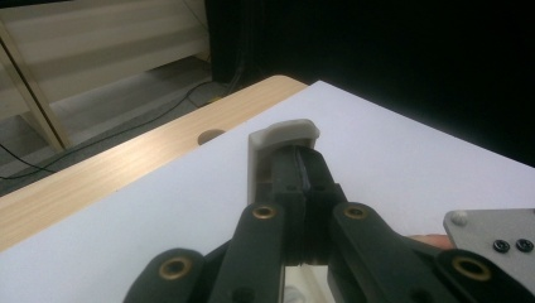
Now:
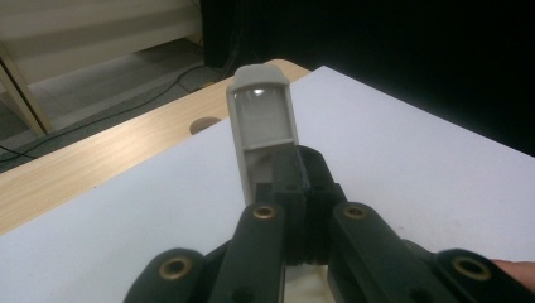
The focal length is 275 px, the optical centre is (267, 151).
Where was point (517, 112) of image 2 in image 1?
[512, 119]
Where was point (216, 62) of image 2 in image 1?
[223, 78]
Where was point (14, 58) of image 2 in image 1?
[37, 80]
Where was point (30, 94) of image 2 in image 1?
[51, 112]
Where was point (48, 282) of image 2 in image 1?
[81, 268]
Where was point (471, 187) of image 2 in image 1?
[451, 187]
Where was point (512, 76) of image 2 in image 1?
[504, 84]
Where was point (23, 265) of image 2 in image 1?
[60, 254]
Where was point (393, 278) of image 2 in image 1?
on the gripper
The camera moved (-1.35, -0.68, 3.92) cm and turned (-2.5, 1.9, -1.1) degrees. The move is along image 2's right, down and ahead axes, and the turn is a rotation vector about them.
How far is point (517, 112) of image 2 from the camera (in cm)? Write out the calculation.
In image 1: (512, 119)
Lens distortion: small
Without the rotation = (512, 119) rotated by (2.5, -1.9, 1.1) degrees = (498, 112)
Parallax in x = 498 - 517 = -19 px
Pixels from centre = 498 - 267 = 231 px
Depth = (focal length * move right - pixels from centre * move ahead) / parallax = (275 * (-1.35) - 231 * 3.92) / (-19) = (-371.25 - 905.52) / (-19) = -1276.77 / (-19) = 67.2 cm
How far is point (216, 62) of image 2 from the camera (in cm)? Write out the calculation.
In image 1: (223, 78)
Lens distortion: small
Without the rotation = (223, 78) rotated by (2.5, -1.9, 1.1) degrees = (215, 64)
Parallax in y = 64 - 62 = 2 px, too small to triangulate
Depth ≈ 156.7 cm
